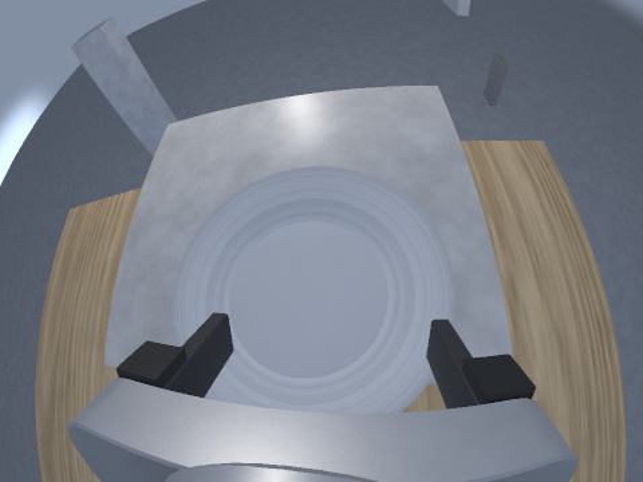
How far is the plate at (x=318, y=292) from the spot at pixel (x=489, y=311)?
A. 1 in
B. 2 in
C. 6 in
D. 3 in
C
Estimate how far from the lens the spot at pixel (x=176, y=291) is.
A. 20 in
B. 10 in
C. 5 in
B
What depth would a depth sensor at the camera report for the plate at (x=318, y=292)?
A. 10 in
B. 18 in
A
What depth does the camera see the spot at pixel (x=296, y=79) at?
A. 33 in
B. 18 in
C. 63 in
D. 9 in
C
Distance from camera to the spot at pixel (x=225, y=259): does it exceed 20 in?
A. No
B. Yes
A
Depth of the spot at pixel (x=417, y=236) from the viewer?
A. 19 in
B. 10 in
B
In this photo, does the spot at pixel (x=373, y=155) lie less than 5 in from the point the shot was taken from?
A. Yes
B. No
B
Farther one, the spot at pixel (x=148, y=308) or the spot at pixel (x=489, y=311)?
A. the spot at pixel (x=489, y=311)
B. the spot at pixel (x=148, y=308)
B
